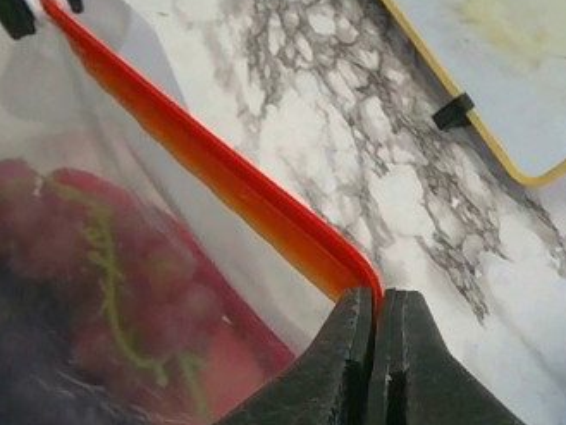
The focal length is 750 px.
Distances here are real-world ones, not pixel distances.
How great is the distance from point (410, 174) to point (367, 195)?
4.0cm

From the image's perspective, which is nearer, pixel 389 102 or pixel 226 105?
pixel 226 105

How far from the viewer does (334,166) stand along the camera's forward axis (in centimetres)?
50.8

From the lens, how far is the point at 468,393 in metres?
0.088

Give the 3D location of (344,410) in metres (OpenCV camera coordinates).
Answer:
(0.008, 0.024, 0.091)

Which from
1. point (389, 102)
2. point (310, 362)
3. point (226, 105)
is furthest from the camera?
point (389, 102)

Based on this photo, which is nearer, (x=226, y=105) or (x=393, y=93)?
(x=226, y=105)

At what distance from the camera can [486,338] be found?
0.472 m

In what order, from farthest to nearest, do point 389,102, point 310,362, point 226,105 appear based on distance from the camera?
1. point 389,102
2. point 226,105
3. point 310,362

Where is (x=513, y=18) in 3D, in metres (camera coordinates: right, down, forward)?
(0.166, -0.141, 0.519)

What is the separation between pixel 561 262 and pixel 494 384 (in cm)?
11.6

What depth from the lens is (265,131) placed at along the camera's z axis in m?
0.508

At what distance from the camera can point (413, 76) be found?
567mm

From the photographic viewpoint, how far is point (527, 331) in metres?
0.482

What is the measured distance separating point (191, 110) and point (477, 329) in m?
0.234

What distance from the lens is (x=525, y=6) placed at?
1.693ft

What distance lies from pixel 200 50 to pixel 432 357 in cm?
45.1

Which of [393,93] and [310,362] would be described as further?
[393,93]

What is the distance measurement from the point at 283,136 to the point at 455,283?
0.496 feet

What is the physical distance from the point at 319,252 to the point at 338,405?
7.0 cm

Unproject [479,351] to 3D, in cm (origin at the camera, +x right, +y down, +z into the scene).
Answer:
(12.6, 9.0, 46.6)

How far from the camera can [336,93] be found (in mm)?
539

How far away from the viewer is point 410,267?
19.06 inches
